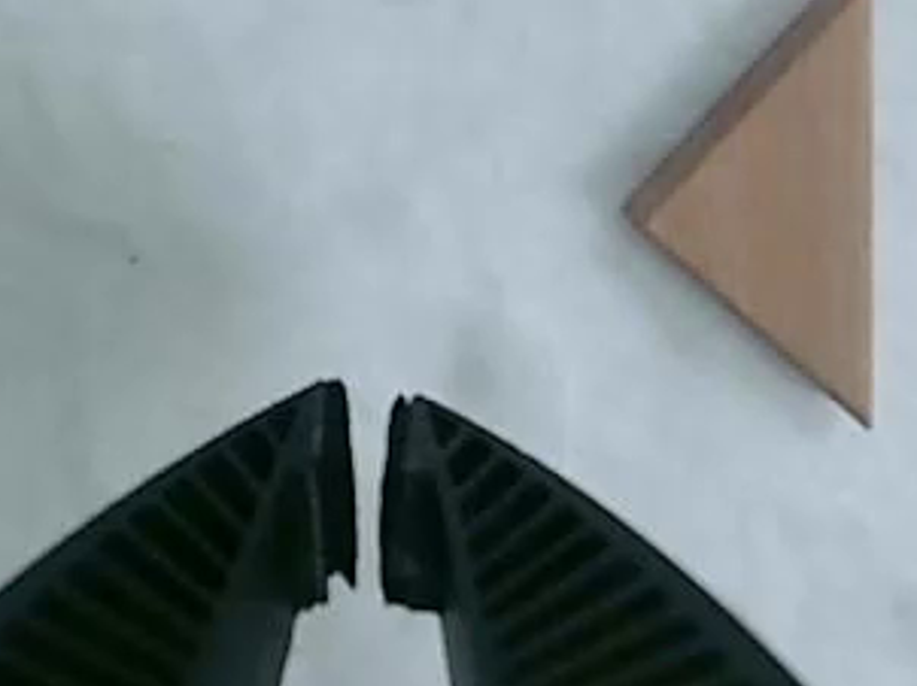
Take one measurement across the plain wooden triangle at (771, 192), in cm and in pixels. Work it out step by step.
True span ≈ 2.4 cm
Edges: (633, 192), (872, 192)
Span in the image = 872 - 633 = 239 px
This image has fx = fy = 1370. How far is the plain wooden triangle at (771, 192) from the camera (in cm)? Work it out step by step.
Depth = focal length * true span / span in the image = 1370 * 2.4 / 239 = 13.8 cm
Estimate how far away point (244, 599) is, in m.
0.101
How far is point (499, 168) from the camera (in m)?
0.146
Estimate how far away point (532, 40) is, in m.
0.143
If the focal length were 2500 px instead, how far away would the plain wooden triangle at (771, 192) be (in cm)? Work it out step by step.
Depth = focal length * true span / span in the image = 2500 * 2.4 / 239 = 25.1 cm
